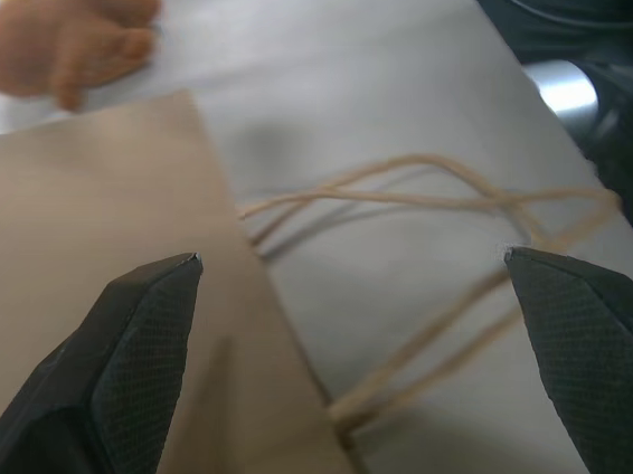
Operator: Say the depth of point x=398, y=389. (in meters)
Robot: 0.116 m
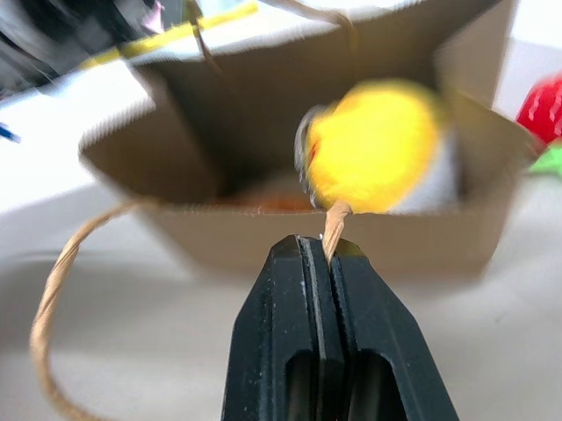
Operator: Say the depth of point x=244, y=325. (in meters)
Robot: 0.061 m
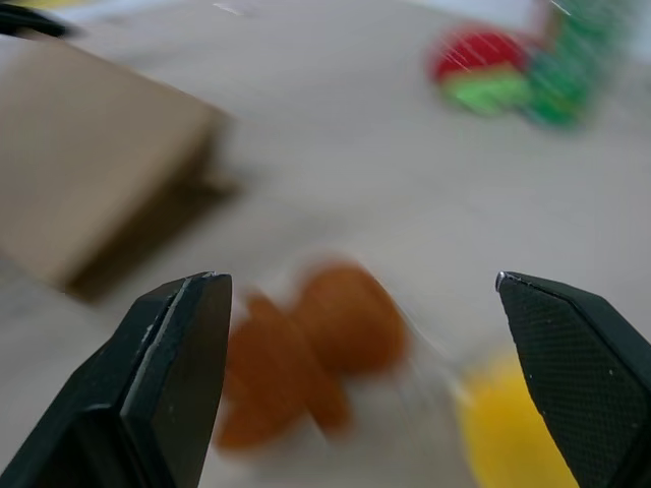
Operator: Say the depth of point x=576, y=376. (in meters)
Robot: 0.071 m
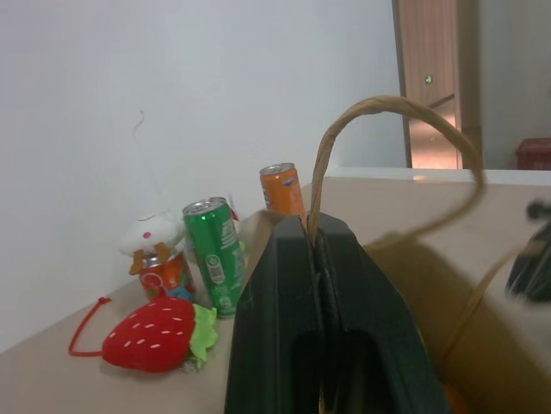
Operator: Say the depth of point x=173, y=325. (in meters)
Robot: 0.356 m
